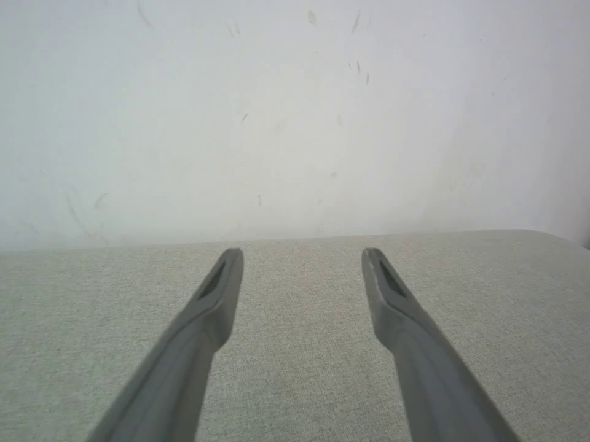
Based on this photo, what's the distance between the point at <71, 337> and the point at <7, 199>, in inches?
13.0 in
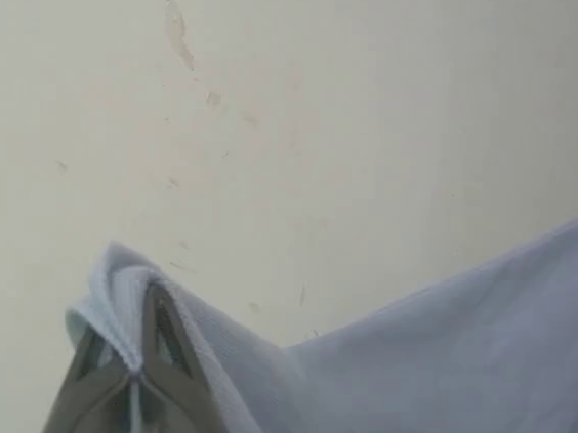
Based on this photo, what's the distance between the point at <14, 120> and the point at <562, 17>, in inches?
27.2 in
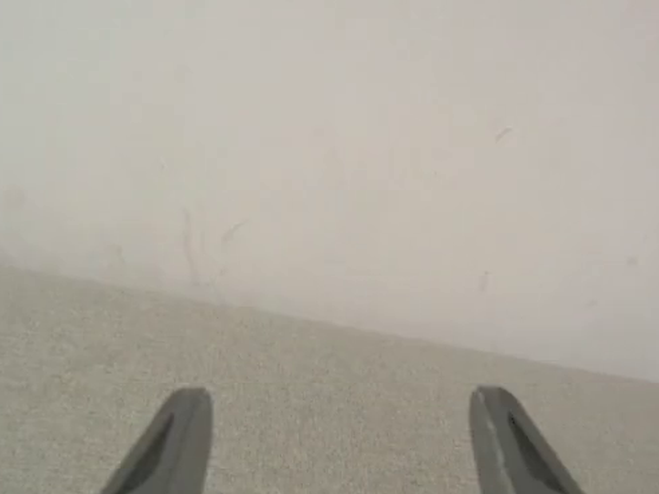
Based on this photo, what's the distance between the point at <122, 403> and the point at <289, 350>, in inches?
4.4 in
